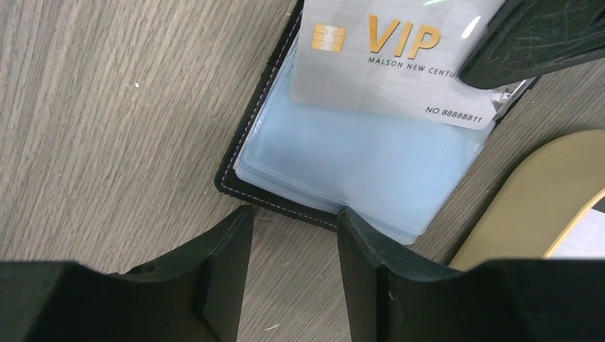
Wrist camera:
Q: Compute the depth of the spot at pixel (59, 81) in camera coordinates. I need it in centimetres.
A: In this image, the depth of the spot at pixel (59, 81) is roughly 12.0 cm.
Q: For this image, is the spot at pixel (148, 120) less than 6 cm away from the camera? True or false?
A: False
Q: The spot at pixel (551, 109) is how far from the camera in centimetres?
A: The spot at pixel (551, 109) sits 14.2 cm from the camera.
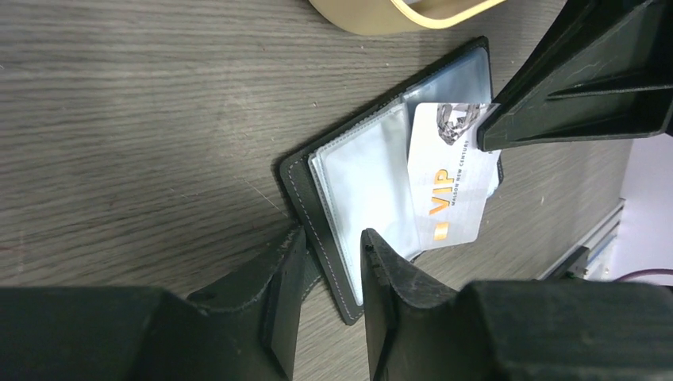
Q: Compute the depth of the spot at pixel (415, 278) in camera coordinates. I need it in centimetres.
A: In this image, the depth of the spot at pixel (415, 278) is roughly 8.8 cm.
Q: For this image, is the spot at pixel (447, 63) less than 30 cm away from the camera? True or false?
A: True
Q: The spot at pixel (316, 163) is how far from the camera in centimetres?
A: The spot at pixel (316, 163) sits 14.2 cm from the camera.
